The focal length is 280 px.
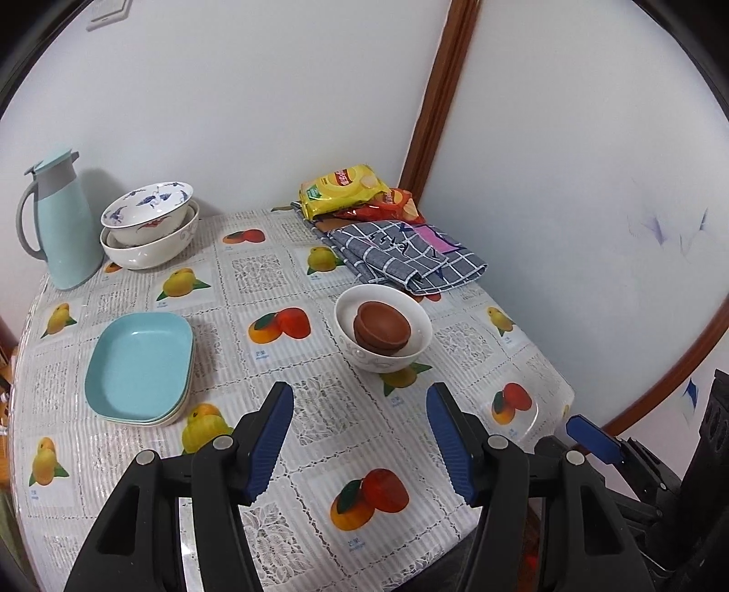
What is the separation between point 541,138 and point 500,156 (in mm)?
123

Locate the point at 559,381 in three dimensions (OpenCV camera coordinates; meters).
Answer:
(0.362, 0.117, 0.403)

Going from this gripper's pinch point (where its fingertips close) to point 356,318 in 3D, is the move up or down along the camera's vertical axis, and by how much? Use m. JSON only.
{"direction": "up", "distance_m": 0.033}

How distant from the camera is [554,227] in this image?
46.1 centimetres

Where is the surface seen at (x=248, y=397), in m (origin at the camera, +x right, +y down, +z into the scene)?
(-0.122, 0.088, 0.282)

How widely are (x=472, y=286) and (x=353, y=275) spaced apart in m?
0.246

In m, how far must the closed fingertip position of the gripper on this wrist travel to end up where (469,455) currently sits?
0.069

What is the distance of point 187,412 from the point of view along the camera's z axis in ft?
0.814

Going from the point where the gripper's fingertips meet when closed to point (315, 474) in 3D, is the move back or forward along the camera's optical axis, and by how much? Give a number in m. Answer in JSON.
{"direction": "forward", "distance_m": 0.111}

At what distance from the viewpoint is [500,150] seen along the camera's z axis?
1.673 ft

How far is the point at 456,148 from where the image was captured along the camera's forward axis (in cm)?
61.2

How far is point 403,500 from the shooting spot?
0.784ft

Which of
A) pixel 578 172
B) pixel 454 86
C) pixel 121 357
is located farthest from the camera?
pixel 454 86

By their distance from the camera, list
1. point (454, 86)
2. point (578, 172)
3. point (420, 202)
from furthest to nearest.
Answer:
point (420, 202) > point (454, 86) > point (578, 172)

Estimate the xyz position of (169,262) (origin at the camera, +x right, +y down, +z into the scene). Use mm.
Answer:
(-327, -93, 395)

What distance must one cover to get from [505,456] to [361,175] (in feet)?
1.923

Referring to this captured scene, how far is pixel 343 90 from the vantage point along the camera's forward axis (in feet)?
1.585

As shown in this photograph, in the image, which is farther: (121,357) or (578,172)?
(578,172)

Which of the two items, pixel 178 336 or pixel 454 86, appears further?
pixel 454 86

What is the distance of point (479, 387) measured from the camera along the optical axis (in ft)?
1.194

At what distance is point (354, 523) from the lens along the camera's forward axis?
8.42 inches

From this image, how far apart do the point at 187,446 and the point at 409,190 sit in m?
0.814

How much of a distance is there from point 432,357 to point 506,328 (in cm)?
17.9

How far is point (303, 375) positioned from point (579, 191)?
1.959 ft

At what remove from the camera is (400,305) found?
14.79 inches

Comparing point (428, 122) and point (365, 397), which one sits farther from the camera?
point (428, 122)

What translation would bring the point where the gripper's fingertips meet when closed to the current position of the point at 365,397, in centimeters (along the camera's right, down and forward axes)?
(0.7, 5.9, 18.8)
